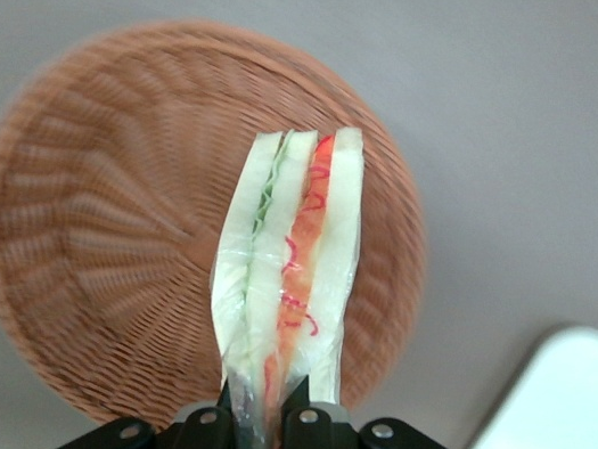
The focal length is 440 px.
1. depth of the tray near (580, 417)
14.3 in
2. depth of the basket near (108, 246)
13.0 in
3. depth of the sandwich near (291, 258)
6.2 in
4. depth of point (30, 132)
10.9 in
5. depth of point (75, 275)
13.2 in
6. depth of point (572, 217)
12.8 in
